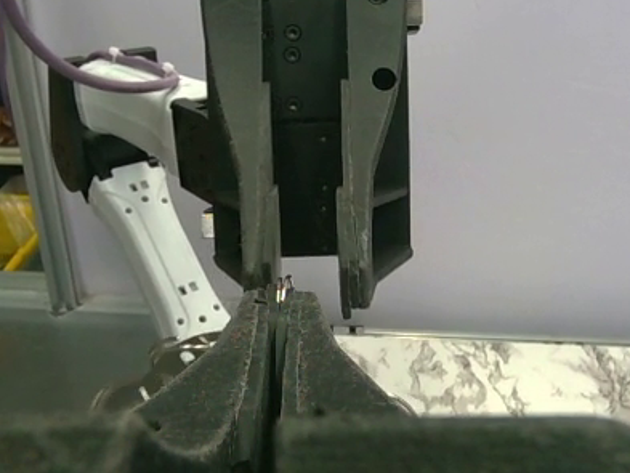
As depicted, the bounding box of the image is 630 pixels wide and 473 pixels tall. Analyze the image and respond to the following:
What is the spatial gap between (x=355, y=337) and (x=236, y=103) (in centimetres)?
61.9

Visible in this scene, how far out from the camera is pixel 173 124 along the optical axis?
0.396m

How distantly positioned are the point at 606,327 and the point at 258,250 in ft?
2.629

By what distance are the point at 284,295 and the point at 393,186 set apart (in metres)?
0.101

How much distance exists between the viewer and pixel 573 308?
32.72 inches

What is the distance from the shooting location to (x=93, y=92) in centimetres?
49.9

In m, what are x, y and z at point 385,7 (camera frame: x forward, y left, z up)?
(0.209, -0.024, 0.077)

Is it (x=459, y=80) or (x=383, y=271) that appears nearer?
(x=383, y=271)

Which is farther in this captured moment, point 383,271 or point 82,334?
point 82,334

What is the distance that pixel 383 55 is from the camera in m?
0.205

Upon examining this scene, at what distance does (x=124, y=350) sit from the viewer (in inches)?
29.64

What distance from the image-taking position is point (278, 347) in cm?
10.6

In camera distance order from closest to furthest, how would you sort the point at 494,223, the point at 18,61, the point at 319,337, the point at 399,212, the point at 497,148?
the point at 319,337
the point at 399,212
the point at 18,61
the point at 497,148
the point at 494,223

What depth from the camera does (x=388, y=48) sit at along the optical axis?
0.675 feet

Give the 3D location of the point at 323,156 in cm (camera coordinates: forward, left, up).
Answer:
(23.1, -0.3, 2.9)

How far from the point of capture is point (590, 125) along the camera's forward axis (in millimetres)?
710

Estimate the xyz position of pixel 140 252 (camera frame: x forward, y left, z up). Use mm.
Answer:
(535, 149, -14)

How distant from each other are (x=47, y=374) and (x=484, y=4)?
62.9 cm

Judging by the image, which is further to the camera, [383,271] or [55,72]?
[55,72]

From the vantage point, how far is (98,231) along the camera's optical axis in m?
0.796

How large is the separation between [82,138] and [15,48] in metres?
0.209

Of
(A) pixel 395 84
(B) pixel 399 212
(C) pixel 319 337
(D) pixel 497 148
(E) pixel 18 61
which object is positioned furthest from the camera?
(D) pixel 497 148

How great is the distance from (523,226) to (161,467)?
0.782 metres
